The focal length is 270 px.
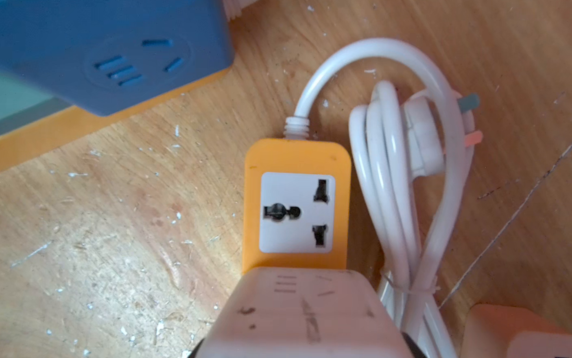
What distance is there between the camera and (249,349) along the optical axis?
66 millimetres

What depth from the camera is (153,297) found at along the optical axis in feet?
0.49

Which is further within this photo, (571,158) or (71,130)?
(571,158)

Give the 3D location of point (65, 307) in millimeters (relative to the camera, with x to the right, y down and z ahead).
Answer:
(-112, 62, 145)

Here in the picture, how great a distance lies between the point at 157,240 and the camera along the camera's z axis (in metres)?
0.15

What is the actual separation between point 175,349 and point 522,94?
0.813 feet

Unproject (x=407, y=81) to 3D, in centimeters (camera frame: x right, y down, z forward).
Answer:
(7.1, -5.3, 15.7)

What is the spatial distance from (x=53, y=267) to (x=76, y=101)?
9.1 centimetres

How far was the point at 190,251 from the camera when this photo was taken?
149mm

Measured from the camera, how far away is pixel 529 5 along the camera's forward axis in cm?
16.3

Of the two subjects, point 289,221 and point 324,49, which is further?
point 324,49

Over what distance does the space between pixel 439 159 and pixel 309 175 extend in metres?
0.06

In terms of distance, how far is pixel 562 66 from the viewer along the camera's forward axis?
16.5 cm

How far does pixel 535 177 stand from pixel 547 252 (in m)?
0.05

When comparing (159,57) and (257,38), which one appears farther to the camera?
(257,38)

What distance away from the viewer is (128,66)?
0.10 m

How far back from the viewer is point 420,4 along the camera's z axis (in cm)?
15.8

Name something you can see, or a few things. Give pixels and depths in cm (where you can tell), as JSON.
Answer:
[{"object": "orange strip", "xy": [296, 154], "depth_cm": 12.0}, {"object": "white cube plug", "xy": [301, 348]}]
